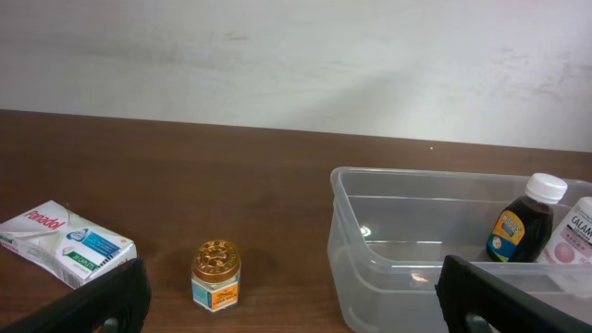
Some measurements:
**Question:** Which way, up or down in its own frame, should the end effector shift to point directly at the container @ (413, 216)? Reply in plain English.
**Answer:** It's down.

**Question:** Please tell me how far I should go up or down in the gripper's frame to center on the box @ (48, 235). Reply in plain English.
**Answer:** It's 100mm down in the gripper's frame.

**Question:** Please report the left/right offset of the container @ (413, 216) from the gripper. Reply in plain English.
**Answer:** 135mm right, approximately.

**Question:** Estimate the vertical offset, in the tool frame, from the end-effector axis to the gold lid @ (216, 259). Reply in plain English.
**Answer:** You'd move 104mm down.

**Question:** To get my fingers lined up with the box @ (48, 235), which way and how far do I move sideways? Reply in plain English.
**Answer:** I'd say 223mm left.

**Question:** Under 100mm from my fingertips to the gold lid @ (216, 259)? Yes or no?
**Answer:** no

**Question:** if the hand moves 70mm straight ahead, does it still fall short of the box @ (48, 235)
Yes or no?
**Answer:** yes

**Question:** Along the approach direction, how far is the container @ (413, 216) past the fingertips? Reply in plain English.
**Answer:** About 217mm along the axis.

